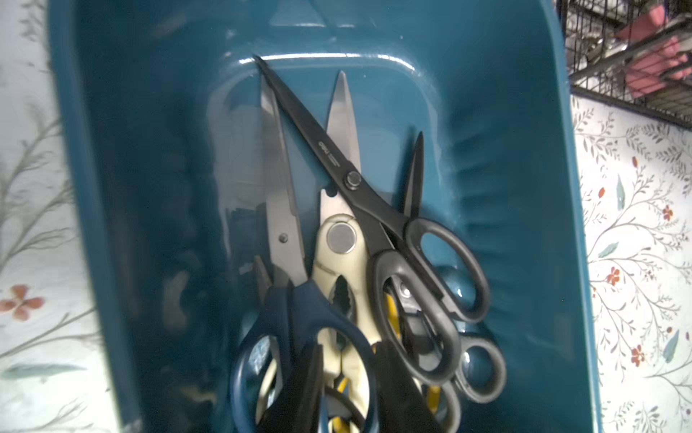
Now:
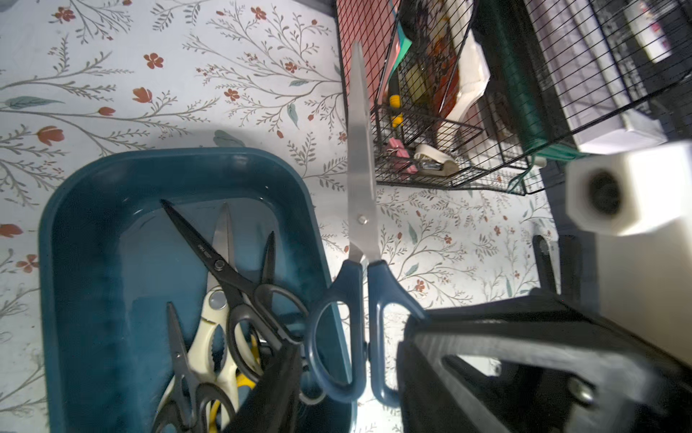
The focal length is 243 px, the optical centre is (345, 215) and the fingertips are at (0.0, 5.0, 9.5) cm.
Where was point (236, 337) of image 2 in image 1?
[383, 303]
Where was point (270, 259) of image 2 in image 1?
[417, 178]
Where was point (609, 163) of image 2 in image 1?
out of view
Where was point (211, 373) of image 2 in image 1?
[335, 353]
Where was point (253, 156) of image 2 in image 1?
out of view
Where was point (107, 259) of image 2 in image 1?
[192, 140]
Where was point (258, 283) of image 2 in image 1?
[408, 217]
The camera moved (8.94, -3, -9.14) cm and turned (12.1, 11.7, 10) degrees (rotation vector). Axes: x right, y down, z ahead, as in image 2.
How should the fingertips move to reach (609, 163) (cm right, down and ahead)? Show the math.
In image 1: out of view, so can't triangulate
Depth ≈ 10.0 cm
Right of the camera = (x - centre x) × depth / focal length = (609 - 345) × 10.0 / 243 = 10.9 cm
Down from the camera = (y - centre y) × depth / focal length = (163 - 215) × 10.0 / 243 = -2.1 cm
From the fingertips = (right, down, depth) - fingertips = (10.9, -2.1, 10.0) - (0.0, 5.0, 9.5) = (10.9, -7.1, 0.5) cm
Would the fingertips close on that exact spot? no
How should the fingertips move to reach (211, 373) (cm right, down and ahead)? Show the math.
In image 1: (335, 353)
Lens distortion: small
With the camera's turn undone = (335, 353) rotated by (-12.1, -11.7, -10) degrees = (313, 440)
Parallax in x = 313 - 211 = 102 px
Pixels from centre = 313 - 345 = -32 px
Depth = (focal length × move right - pixels from centre × move ahead) / parallax = (243 × 8.94 - (-32) × (-9.14)) / 102 = (2172.42 - 292.48) / 102 = 1879.94 / 102 = 18.4 cm
Right of the camera ≈ -10.2 cm
Down from the camera ≈ 11.2 cm
From the fingertips = (right, down, depth) - fingertips = (-10.2, 11.2, 18.4) - (0.0, 5.0, 9.5) = (-10.2, 6.2, 8.9) cm
Would the fingertips close on that exact spot? no
